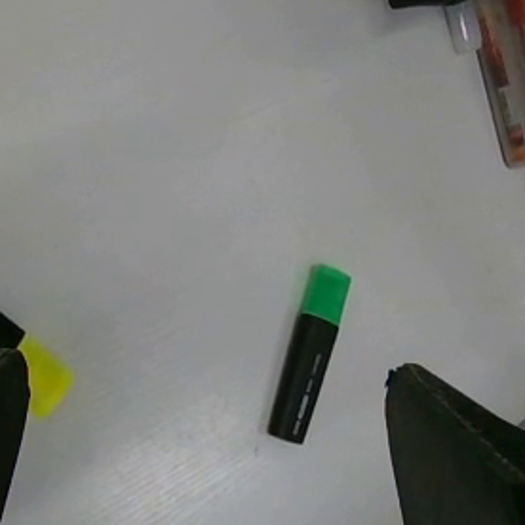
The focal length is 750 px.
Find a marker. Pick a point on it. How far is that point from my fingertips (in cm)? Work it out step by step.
Where the fingertips would meet: at (201, 373), depth ≈ 14.9 cm
Marker: at (318, 320), depth ≈ 43.6 cm
Forward = object depth - fingertip depth = 43.6 - 14.9 = 28.7 cm
Right of the fingertips ≈ 5.6 cm
Down from the fingertips ≈ 0.1 cm
Straight-line distance = √(forward² + right² + down²) = √(28.7² + 5.6² + 0.1²) = 29.2 cm
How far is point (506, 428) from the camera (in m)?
0.10
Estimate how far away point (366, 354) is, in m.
0.48
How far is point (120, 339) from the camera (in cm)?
37.8
